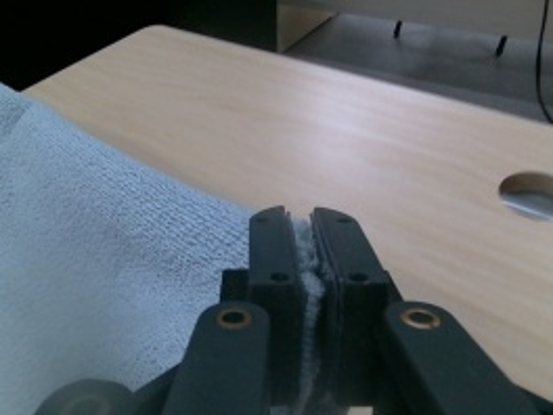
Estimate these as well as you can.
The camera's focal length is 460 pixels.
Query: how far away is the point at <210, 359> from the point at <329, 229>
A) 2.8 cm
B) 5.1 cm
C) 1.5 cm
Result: B)
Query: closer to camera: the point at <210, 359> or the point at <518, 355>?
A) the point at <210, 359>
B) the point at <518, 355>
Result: A)
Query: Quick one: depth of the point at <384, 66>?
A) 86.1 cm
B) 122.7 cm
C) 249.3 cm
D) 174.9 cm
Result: D)
